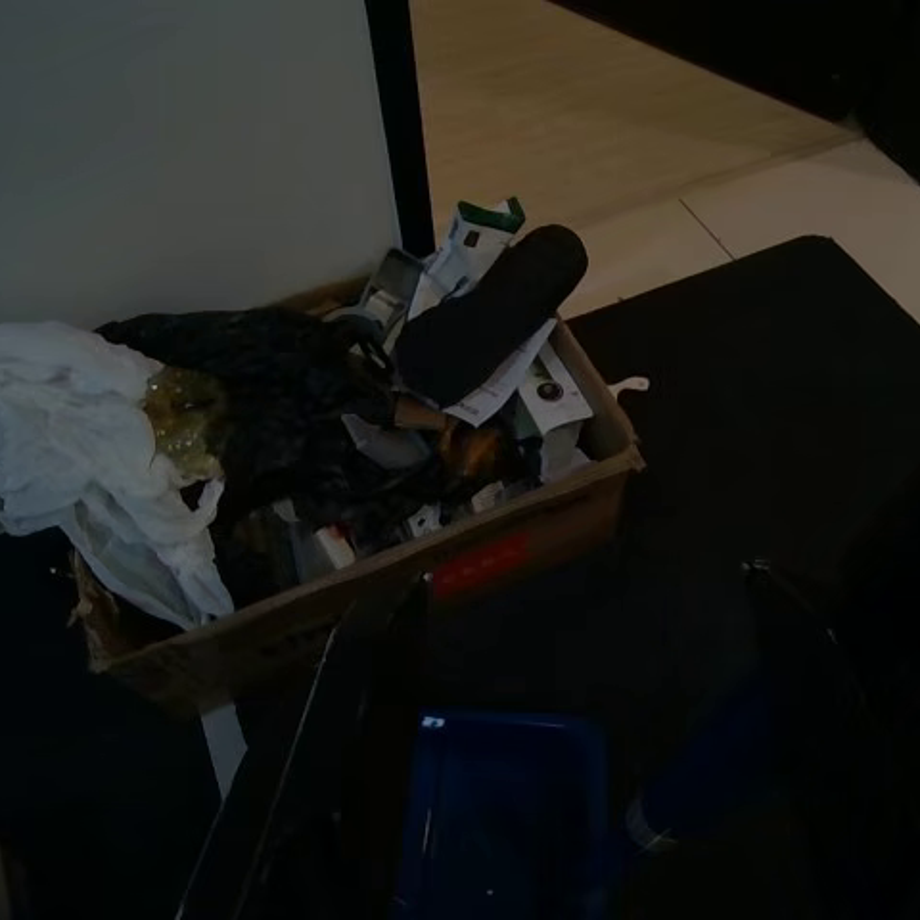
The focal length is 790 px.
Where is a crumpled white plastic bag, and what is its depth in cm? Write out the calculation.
Pixel: (73, 451)
Opposite edges: (31, 324), (169, 621)
Size in the image = sqrt((169 - 31)**2 + (621 - 324)**2) = 327 px
Real size ~ 23.9 cm
Distance = focal length * real size / size in the image = 790 * 23.9 / 327 = 57.7 cm
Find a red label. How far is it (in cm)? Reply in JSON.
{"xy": [485, 562], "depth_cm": 66.8}
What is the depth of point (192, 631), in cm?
52.8
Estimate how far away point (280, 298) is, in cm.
71.5
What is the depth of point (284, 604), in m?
0.544
